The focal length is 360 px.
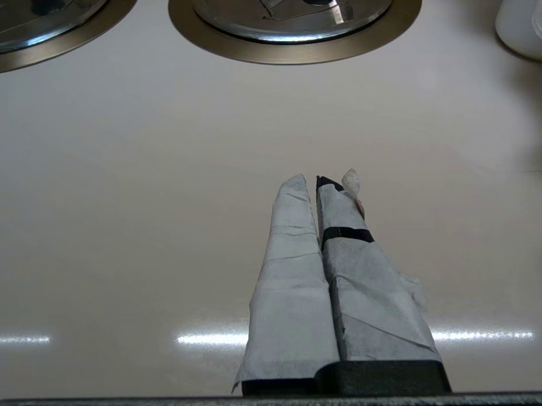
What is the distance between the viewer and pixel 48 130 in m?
0.314

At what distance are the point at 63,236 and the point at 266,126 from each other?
0.171 meters

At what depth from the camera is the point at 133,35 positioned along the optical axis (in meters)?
0.403

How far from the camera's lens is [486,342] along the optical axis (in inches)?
7.60

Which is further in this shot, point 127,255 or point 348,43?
point 348,43

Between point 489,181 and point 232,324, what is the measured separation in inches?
8.07

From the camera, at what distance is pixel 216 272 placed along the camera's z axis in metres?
0.229

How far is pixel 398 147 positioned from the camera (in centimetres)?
28.1

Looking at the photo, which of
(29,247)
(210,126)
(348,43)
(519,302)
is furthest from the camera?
(348,43)

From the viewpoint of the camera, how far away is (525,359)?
187 millimetres

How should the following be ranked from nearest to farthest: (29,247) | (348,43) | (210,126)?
(29,247), (210,126), (348,43)

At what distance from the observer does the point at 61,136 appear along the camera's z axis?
30.8cm

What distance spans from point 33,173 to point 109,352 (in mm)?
161

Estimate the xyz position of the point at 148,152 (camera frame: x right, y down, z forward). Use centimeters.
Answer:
(-9.7, -4.0, 29.3)

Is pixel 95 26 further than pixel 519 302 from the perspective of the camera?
Yes

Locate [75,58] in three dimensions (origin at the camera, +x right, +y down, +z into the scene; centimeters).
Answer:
(-20.1, -14.9, 38.0)

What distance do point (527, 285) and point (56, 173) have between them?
334 millimetres

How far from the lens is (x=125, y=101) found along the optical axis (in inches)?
13.11

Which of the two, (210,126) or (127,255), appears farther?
(210,126)

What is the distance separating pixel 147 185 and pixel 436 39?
31.8 centimetres

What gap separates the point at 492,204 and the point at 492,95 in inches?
4.91

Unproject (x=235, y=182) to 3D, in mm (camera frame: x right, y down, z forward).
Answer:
(-26, -15, 270)

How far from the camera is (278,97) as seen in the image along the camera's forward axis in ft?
1.070
